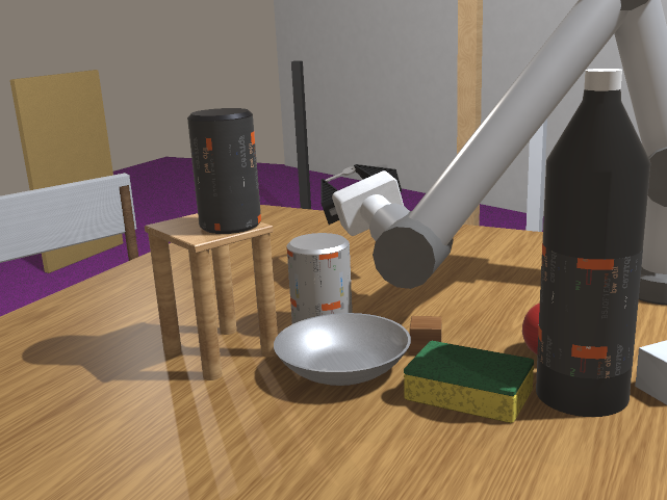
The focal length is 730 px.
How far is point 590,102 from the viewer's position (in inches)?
24.28

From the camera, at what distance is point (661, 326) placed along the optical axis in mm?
849

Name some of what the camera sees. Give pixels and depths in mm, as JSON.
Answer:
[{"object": "can", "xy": [318, 275], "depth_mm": 839}, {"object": "sponge", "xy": [469, 380], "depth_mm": 679}, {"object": "bottle", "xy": [592, 255], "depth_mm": 625}]

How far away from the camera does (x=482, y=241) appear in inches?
46.85

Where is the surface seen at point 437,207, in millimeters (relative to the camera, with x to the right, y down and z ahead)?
(120, -49, 843)

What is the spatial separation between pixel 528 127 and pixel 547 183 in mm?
213

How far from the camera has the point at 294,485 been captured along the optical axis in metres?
0.598

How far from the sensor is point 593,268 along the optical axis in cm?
62.9

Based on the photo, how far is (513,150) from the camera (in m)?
0.844

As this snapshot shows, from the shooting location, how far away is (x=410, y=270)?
838mm

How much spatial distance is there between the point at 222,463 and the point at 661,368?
41.6 centimetres

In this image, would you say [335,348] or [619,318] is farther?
[335,348]

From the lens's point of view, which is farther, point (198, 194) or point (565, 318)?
point (198, 194)

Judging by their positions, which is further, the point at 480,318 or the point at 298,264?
the point at 480,318

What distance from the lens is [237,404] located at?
728 mm

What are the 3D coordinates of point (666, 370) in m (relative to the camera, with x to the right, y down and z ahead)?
(0.313, 0.113, 0.678)

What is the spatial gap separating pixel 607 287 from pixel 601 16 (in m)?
0.367

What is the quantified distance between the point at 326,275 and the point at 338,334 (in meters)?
0.068
